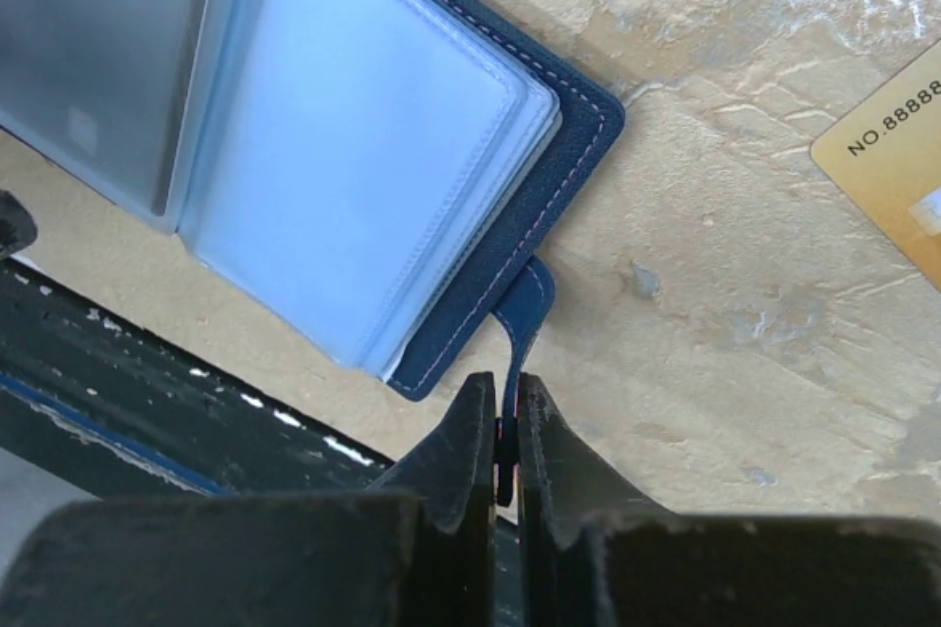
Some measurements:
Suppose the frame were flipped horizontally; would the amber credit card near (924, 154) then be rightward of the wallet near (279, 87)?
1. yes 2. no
2

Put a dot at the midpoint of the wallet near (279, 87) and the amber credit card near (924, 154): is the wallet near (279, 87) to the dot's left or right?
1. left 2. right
1

